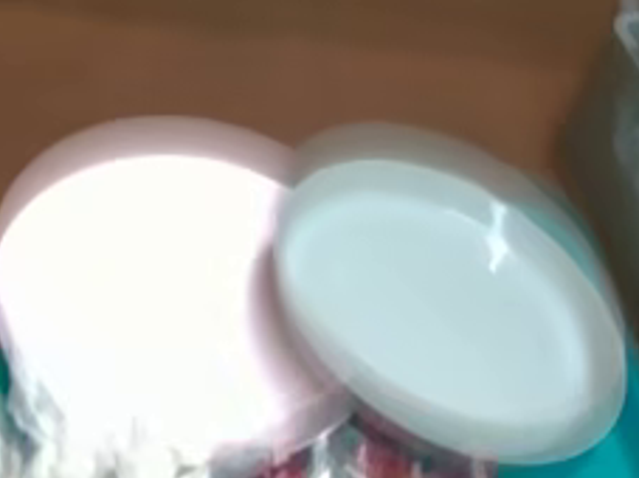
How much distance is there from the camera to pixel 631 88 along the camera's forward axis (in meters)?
0.53

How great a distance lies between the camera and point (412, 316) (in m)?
0.46

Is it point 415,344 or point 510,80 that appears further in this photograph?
point 510,80

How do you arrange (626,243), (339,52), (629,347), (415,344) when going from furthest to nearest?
(339,52), (626,243), (629,347), (415,344)

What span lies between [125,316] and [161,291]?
0.03 metres

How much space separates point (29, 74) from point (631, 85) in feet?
1.22

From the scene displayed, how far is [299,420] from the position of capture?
1.314 feet

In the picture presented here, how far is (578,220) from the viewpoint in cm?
56.1

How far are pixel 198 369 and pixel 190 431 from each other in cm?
7.4

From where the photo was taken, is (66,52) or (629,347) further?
(66,52)

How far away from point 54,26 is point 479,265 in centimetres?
33.7

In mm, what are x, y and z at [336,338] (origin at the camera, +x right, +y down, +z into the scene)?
(7, 43, 412)

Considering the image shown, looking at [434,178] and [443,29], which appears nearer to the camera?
[434,178]

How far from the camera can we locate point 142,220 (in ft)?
1.56

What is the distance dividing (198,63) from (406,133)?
150mm

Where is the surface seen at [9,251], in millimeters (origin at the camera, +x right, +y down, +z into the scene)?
(-142, 5, 418)

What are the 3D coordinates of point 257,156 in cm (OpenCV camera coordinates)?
(-3.5, -4.7, 51.3)

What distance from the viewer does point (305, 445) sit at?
387 millimetres

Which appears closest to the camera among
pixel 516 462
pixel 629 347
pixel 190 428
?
pixel 190 428

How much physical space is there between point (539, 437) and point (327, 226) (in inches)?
5.70

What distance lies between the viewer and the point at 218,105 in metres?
0.59

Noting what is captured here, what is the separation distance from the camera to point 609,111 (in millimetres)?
551

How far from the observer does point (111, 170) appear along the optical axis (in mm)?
475
